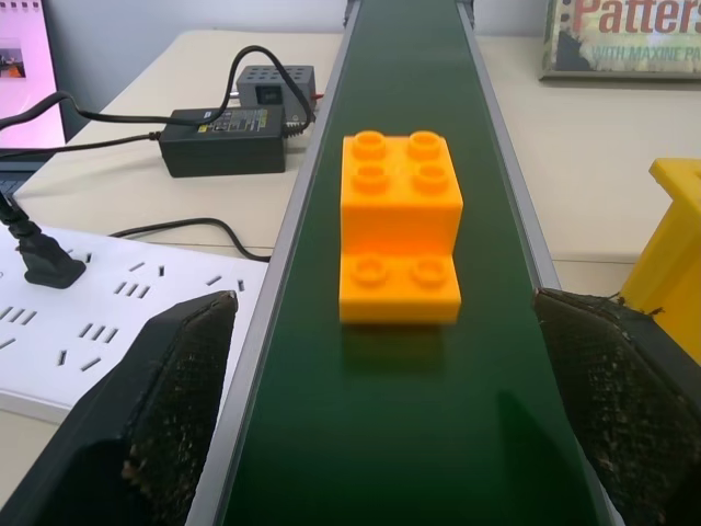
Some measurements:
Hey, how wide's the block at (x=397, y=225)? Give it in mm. approximately 32mm
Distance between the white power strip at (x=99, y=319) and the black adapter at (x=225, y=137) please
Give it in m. approximately 0.162m
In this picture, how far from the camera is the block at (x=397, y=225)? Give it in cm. approximately 11.8cm
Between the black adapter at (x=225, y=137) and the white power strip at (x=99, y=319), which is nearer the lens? the white power strip
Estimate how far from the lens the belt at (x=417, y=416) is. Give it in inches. approximately 4.2in
